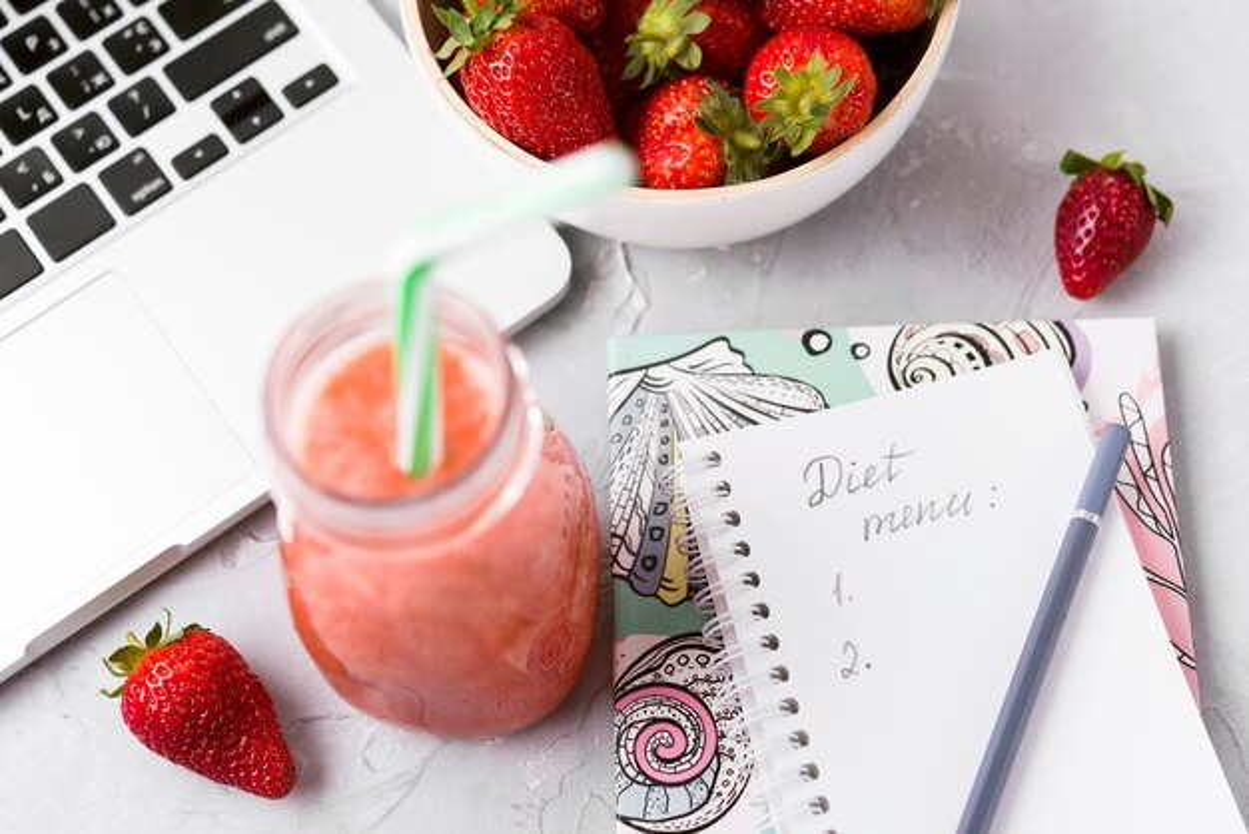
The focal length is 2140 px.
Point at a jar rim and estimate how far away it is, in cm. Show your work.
Position in the image: (380, 312)
Opposite edges: (264, 398), (539, 414)
Size in pixels = sqrt((539 - 264)^2 + (414 - 398)^2) = 275 px
Physical size: about 6.2 cm
Depth = focal length * physical size / size in pixels = 2140 * 6.2 / 275 = 48.2 cm
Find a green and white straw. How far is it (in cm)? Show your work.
Position in the image: (447, 244)
Opposite edges: (396, 451), (607, 144)
Size in pixels = sqrt((607 - 396)^2 + (451 - 144)^2) = 373 px
Physical size: about 7.6 cm
Depth = focal length * physical size / size in pixels = 2140 * 7.6 / 373 = 43.6 cm
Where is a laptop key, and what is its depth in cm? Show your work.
Position in the image: (70, 222)
Opposite edges: (40, 240), (102, 204)
Size in pixels = sqrt((102 - 40)^2 + (240 - 204)^2) = 72 px
Physical size: about 2.1 cm
Depth = focal length * physical size / size in pixels = 2140 * 2.1 / 72 = 62.4 cm
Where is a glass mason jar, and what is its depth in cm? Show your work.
Position in the image: (431, 547)
Opposite edges: (340, 296), (507, 731)
Size in pixels = sqrt((507 - 340)^2 + (731 - 296)^2) = 466 px
Physical size: about 10.9 cm
Depth = focal length * physical size / size in pixels = 2140 * 10.9 / 466 = 50.1 cm
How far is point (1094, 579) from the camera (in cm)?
59.1
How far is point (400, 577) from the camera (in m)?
0.490
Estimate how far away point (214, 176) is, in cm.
64.7
